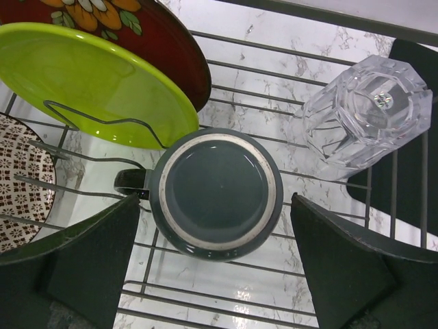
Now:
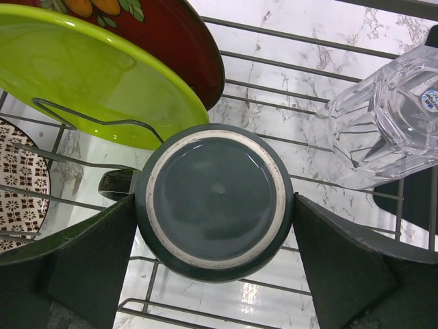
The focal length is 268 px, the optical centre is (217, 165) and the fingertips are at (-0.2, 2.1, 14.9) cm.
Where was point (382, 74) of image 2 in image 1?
[342, 78]
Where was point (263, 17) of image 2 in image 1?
[247, 30]
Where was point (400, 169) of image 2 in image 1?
[361, 159]
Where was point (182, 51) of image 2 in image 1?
[174, 60]
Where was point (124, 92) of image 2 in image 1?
[123, 95]
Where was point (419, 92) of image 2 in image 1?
[375, 93]
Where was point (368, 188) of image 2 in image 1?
[341, 179]
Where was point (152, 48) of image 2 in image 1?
[148, 57]
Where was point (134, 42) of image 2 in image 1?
[132, 51]
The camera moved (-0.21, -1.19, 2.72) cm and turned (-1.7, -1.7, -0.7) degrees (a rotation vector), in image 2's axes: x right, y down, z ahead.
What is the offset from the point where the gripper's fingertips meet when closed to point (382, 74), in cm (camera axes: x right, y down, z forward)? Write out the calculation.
In image 1: (342, 78)
Lens distortion: small
Corrected for the turn = (342, 78) rotated by (1.7, 1.7, 0.7) degrees = (354, 69)
Disparity in x = 354 - 382 = -28 px
Pixels from centre = 354 - 217 = 137 px
Depth = (focal length · move right - pixels from centre · move ahead) / disparity = (268 · (-0.21) - 137 · 2.72) / (-28) = (-56.28 - 372.64) / (-28) = -428.92 / (-28) = 15.3 cm
Right of the camera ≈ 9.6 cm
Down from the camera ≈ -5.2 cm
Offset = (right, down, depth) - fingertips = (9.6, -5.2, 15.3) - (-0.2, 2.1, 14.9) = (9.8, -7.3, 0.4) cm
Between the fingers? no
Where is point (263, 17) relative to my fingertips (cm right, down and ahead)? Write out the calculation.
In image 1: (247, 30)
Lens distortion: small
Corrected for the turn = (247, 30) rotated by (1.7, 1.7, 0.7) degrees = (257, 20)
Disparity in x = 257 - 263 = -6 px, too small to triangulate
Depth ≈ 28.4 cm
Right of the camera = (x - centre x) · depth / focal length = (263 - 217) · 28.4 / 268 = 4.9 cm
Down from the camera = (y - centre y) · depth / focal length = (17 - 165) · 28.4 / 268 = -15.7 cm
Offset = (right, down, depth) - fingertips = (4.9, -15.7, 28.4) - (-0.2, 2.1, 14.9) = (5.1, -17.8, 13.5) cm
Between the fingers? no
